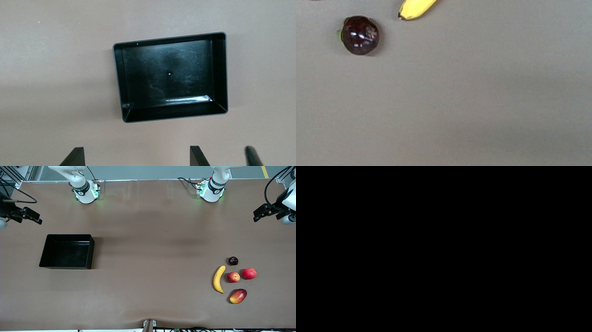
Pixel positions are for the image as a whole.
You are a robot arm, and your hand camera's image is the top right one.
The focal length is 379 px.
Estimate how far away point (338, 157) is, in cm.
66.7
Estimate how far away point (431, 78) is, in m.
0.627
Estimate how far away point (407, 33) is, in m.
0.617
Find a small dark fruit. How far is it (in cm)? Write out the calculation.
Position in the image: (360, 34)
Edges: (340, 35), (379, 35)
Apparent size = 379 − 340 = 39 px
Real size ≈ 6.0 cm
Distance = focal length × real size / apparent size = 379 × 6.0 / 39 = 58.3 cm
